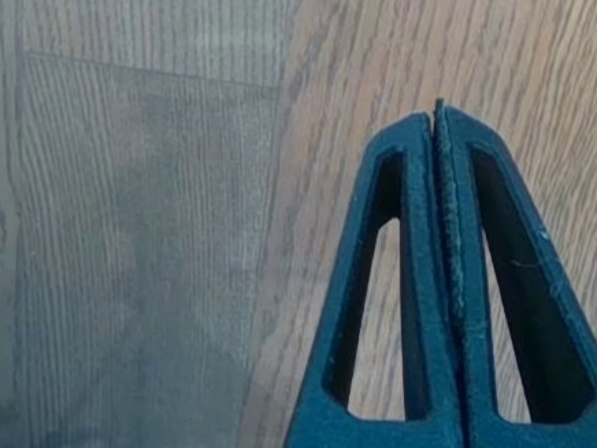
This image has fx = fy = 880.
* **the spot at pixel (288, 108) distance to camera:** 17.1 inches
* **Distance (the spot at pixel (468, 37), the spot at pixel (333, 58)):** 2.6 inches
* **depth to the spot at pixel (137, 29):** 16.7 inches
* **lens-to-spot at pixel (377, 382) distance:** 19.4 inches
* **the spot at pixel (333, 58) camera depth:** 16.6 inches
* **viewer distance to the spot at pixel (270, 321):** 19.1 inches
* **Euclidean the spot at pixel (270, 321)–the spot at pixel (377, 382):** 2.7 inches
